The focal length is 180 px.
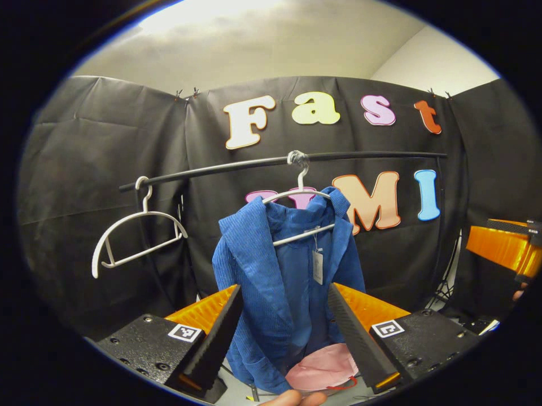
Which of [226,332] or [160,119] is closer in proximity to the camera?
[226,332]

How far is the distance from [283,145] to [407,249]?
2.719 ft

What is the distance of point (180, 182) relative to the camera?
78.4cm

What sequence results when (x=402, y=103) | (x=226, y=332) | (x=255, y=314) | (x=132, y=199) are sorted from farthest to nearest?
(x=402, y=103) > (x=132, y=199) > (x=255, y=314) > (x=226, y=332)

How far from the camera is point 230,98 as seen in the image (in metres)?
0.84

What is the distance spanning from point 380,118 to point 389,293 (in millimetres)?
1023

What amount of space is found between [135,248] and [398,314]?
29.09 inches

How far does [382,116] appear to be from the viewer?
2.223 feet

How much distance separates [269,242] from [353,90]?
973 mm

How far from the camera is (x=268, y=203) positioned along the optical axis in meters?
0.30

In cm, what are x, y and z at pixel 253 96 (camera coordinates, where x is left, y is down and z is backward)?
(10.3, -64.9, -81.1)

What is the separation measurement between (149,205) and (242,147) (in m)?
0.51

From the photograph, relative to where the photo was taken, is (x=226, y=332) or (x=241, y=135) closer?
(x=226, y=332)

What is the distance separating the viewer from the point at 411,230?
66.3 cm

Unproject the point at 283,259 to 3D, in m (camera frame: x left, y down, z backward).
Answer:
(-0.020, 0.114, -0.303)

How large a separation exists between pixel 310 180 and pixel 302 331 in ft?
2.05

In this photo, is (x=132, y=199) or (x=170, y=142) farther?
(x=170, y=142)

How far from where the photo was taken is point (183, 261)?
0.76m

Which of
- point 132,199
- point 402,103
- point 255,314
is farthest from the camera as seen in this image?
point 402,103

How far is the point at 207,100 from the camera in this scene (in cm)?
86.4

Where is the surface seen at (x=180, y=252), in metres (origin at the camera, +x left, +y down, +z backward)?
(0.436, 0.263, -0.755)

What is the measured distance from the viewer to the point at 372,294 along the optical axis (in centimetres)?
69.2

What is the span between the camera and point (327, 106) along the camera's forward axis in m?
0.73
